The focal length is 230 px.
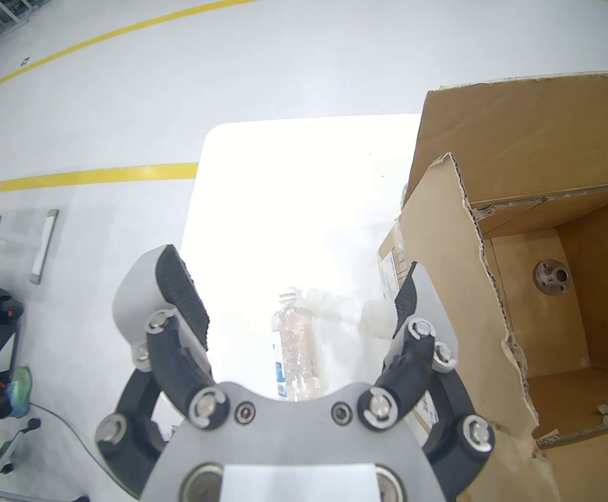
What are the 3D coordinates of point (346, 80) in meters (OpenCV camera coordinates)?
(0.278, -0.955, 1.214)

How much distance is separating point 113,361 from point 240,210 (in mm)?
1192

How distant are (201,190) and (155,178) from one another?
104.2cm

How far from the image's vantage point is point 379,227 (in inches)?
15.86

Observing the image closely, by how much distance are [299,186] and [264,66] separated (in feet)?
4.447

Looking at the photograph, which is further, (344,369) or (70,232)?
(70,232)

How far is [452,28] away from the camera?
1185 mm

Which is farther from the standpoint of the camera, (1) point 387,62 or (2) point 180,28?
(2) point 180,28

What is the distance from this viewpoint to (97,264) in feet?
3.993

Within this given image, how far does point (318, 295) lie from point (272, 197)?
0.210 metres

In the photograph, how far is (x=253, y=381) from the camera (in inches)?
14.96

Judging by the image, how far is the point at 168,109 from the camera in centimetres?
138.4

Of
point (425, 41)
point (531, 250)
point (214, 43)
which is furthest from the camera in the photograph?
point (214, 43)

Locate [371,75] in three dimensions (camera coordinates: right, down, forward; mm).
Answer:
(411, -976, 1196)

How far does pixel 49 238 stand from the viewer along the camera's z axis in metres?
1.304

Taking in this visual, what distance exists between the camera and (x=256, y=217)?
0.446 m

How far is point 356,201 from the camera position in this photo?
0.420m

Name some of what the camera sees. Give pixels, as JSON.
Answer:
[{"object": "clear bottle", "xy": [297, 352]}]
